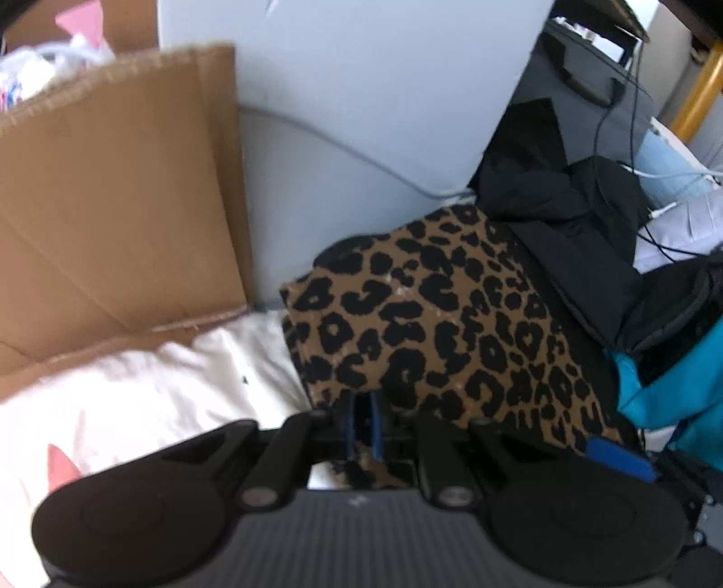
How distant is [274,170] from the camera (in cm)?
20.3

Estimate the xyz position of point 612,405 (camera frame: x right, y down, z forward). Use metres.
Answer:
(0.240, 0.083, 0.242)

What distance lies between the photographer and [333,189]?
23.9 centimetres

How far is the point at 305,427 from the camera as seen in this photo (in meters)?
0.09

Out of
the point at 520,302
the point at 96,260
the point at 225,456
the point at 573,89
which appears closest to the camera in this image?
the point at 225,456

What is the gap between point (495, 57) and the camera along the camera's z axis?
179 mm

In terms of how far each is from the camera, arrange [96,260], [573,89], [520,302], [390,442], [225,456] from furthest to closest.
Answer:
[573,89], [520,302], [96,260], [390,442], [225,456]

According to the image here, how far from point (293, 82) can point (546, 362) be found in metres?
0.25

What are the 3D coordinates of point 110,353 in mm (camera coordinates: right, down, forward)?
(-214, 31, 226)

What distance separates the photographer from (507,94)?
21.5 cm

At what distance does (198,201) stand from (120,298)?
117 mm

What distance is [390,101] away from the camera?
0.19 m

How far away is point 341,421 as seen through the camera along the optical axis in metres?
0.10

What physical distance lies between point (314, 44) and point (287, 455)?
0.20m

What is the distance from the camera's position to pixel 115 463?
186 mm

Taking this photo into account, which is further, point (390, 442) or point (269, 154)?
point (269, 154)

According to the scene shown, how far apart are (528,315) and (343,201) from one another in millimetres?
169

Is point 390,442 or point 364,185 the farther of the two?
point 364,185

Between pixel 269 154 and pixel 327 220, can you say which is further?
pixel 327 220

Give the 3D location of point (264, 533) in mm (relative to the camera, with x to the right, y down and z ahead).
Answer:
(-17, 38, 48)

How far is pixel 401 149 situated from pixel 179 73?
17.6cm

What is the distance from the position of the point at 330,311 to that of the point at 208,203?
0.10 metres

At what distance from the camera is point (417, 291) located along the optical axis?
0.22 m
